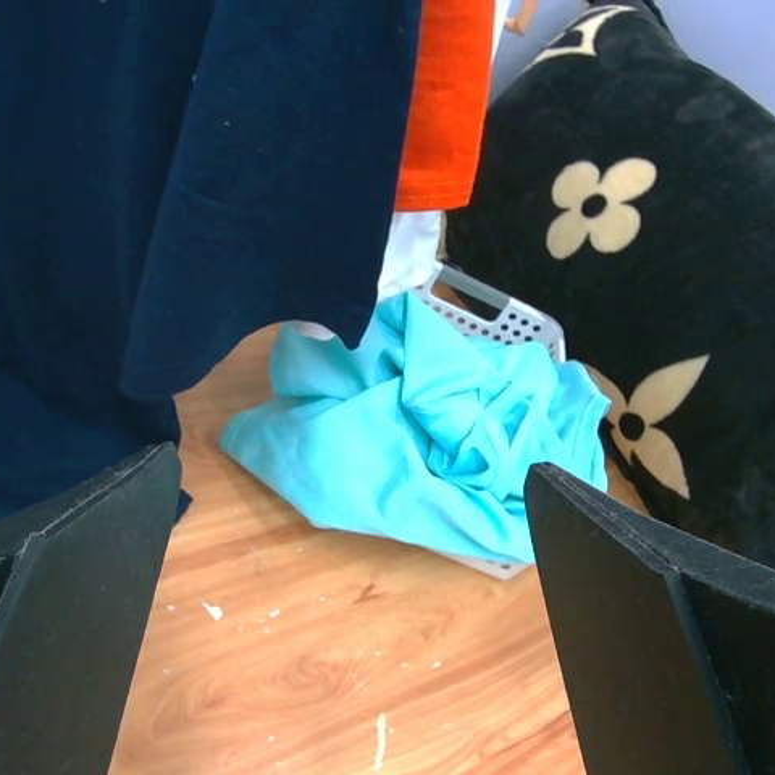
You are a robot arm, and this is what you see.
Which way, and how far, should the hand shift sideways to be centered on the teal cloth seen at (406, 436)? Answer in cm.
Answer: From here, 3.3 cm right.
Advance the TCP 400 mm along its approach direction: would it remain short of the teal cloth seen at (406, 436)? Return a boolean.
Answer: False
